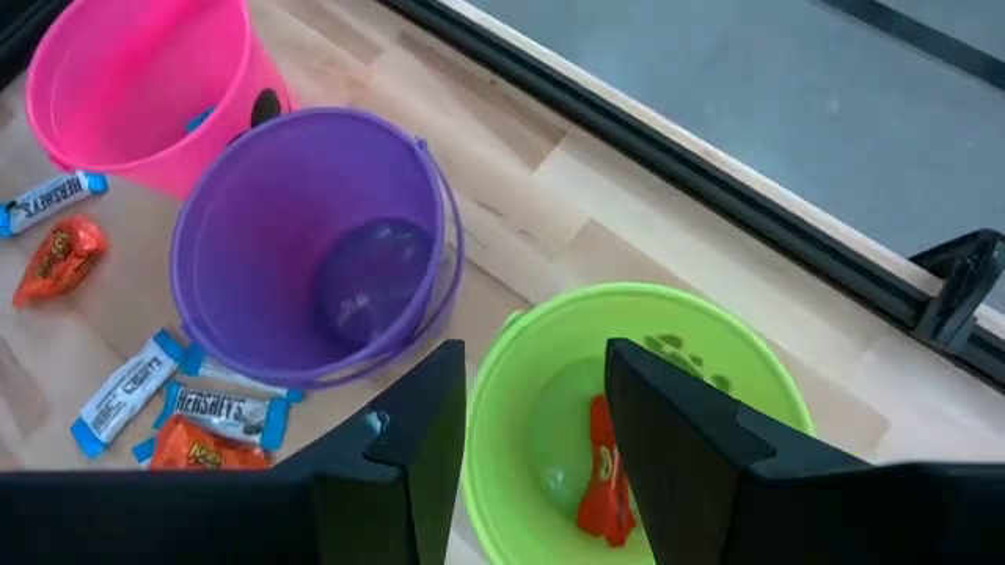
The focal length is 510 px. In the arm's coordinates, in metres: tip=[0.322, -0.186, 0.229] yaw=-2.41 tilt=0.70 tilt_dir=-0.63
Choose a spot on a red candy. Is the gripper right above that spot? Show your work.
Red candy: pixel (599, 481)
Going straight down, the gripper lands at: (580, 423)
Error right in the picture ≈ 0.010 m
Error up in the picture ≈ -0.034 m
Picture right, in the arm's axes = (cos(yaw), sin(yaw)) = (cos(-2.41), sin(-2.41)) = (-0.744, -0.668)
Picture up, in the arm's axes = (-sin(yaw), cos(yaw)) = (0.668, -0.744)
Move = error right × picture right + error up × picture up = 0.010 × (-0.744, -0.668) + (-0.034) × (0.668, -0.744) = (-0.030, 0.019) m
New position = tip + move = (0.322, -0.186) + (-0.030, 0.019) = (0.292, -0.167) m
Length of the move = √((-0.030)² + 0.019²) = 0.036 m
Lined up (within 0.02 m)? 0.036 ≥ 0.02, so no
